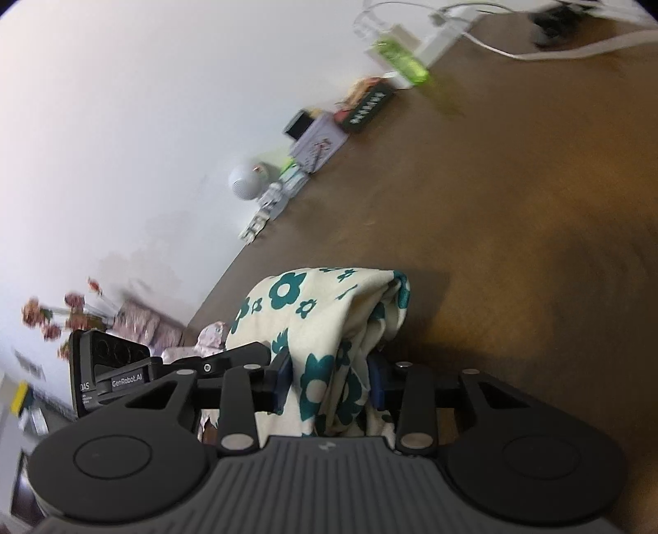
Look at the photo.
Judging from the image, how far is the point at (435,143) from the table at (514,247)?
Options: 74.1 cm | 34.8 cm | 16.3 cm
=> 16.3 cm
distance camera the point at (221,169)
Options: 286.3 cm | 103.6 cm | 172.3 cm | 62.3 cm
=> 62.3 cm
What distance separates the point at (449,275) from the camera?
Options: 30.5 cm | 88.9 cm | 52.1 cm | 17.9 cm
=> 17.9 cm
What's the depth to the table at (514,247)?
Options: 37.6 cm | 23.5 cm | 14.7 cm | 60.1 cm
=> 14.7 cm
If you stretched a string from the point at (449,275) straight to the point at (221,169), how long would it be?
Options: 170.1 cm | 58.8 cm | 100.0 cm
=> 58.8 cm
